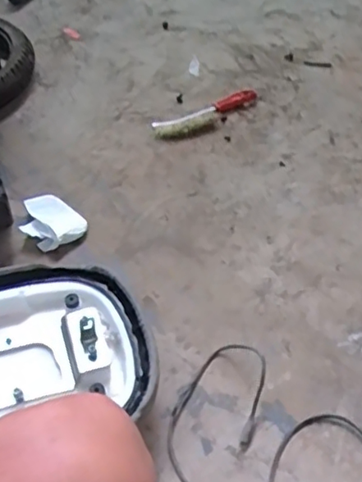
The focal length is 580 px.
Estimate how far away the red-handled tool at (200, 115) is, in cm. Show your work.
Edge pixels: (154, 133), (257, 96)
Real size parallel to the image plane ≈ 21.0 cm
Size in pixels = √((257 - 154)² + (133 - 96)²) = 109 px
Distance from the camera = focal length · real size / size in pixels = 580 · 21.0 / 109 = 111.7 cm
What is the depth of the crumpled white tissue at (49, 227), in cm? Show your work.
Edge pixels: (26, 199), (70, 243)
Real size parallel to the image plane ≈ 10.1 cm
Size in pixels = √((70 - 26)² + (243 - 199)²) = 62 px
Distance from the camera = focal length · real size / size in pixels = 580 · 10.1 / 62 = 94.5 cm
